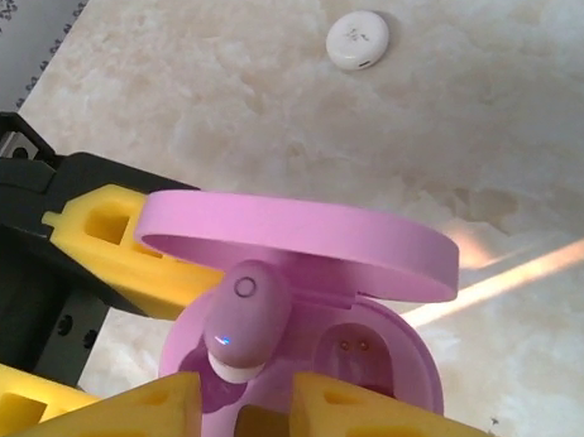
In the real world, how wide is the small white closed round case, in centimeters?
5.1 centimetres.
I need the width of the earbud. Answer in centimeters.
2.0 centimetres.
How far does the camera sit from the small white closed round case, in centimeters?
38.7 centimetres.
